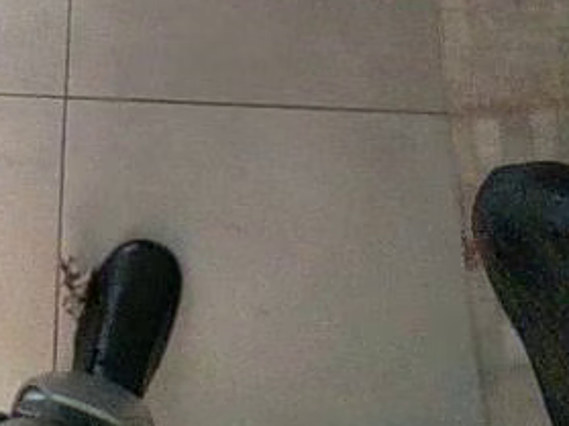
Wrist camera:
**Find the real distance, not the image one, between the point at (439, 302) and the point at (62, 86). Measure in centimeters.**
About 36.0 cm

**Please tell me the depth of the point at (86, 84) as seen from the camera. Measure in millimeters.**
About 638 mm

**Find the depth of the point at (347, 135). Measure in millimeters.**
About 698 mm

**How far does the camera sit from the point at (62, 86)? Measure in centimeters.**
About 63.4 cm

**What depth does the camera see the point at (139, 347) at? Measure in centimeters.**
About 60.9 cm

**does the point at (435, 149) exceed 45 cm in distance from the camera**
Yep

